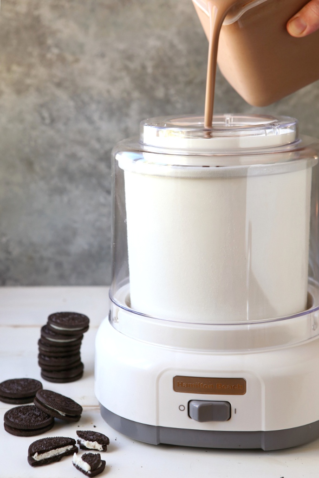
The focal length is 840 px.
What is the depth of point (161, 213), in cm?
74.3
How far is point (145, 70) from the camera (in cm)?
116.5
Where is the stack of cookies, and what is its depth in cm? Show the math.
Position in the image: (62, 347)
Edges: (56, 382), (68, 312)
Apparent span = √((68 - 56)² + (382 - 312)²) = 71 px
Physical span ≈ 7.5 cm
Depth = focal length × physical span / apparent span = 840 × 7.5 / 71 = 88.7 cm
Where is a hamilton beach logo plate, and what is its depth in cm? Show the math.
Position in the image: (210, 385)
Edges: (172, 384), (245, 387)
Apparent span = √((245 - 172)² + (387 - 384)²) = 73 px
Physical span ≈ 6.4 cm
Depth = focal length × physical span / apparent span = 840 × 6.4 / 73 = 73.6 cm
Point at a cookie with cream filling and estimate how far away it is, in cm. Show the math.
Position in the image: (50, 450)
Edges: (28, 456), (75, 443)
Apparent span = √((75 - 28)² + (456 - 443)²) = 49 px
Physical span ≈ 4.4 cm
Depth = focal length × physical span / apparent span = 840 × 4.4 / 49 = 75.4 cm
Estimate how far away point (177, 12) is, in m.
1.136
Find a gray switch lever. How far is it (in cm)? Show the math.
Position in the image: (209, 410)
Edges: (188, 410), (230, 412)
Apparent span = √((230 - 188)² + (412 - 410)²) = 42 px
Physical span ≈ 3.6 cm
Depth = focal length × physical span / apparent span = 840 × 3.6 / 42 = 72.0 cm
